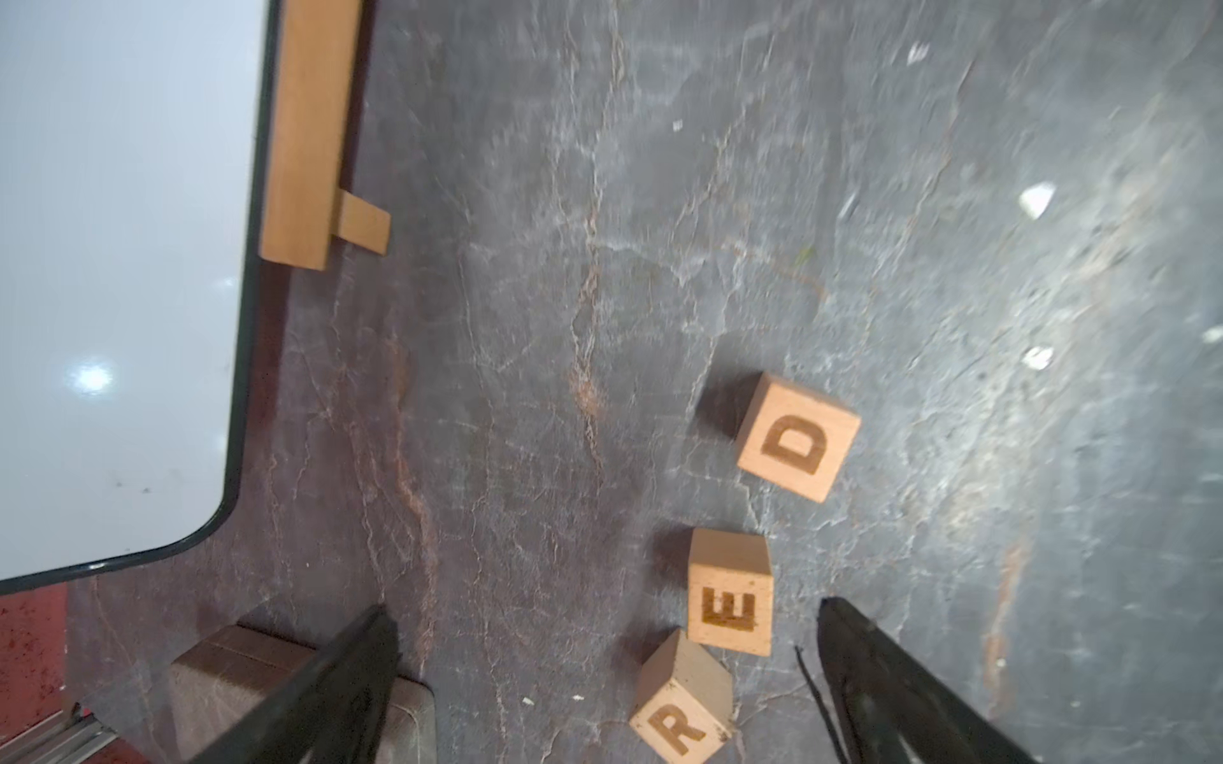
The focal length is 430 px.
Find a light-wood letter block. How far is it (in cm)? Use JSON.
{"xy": [796, 433], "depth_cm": 14.1}
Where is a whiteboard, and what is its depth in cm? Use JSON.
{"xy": [129, 81], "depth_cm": 13.0}
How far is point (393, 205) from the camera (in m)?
0.204
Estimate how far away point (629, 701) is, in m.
0.205
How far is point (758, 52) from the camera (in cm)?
15.5
